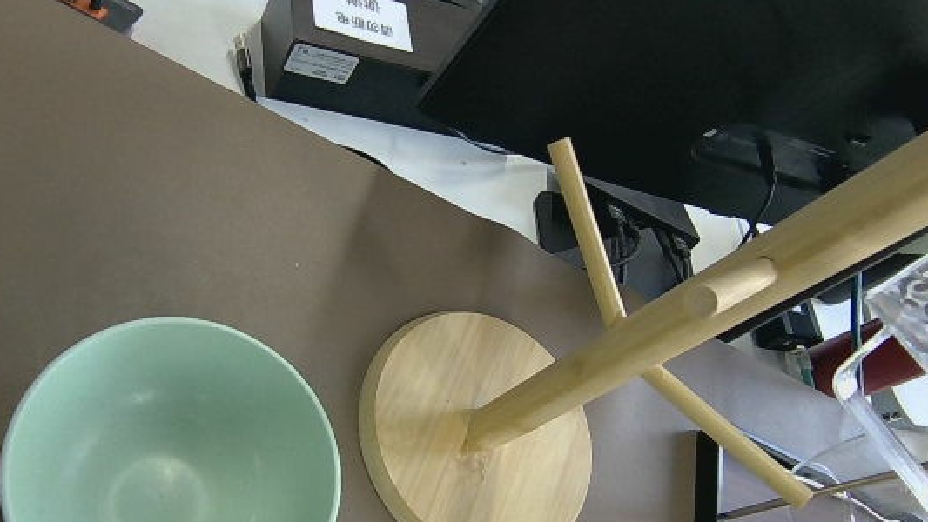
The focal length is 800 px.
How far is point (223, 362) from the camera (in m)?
0.363
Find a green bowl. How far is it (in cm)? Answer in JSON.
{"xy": [171, 461], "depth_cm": 36.8}
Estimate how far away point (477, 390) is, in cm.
46.6
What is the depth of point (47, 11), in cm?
44.8
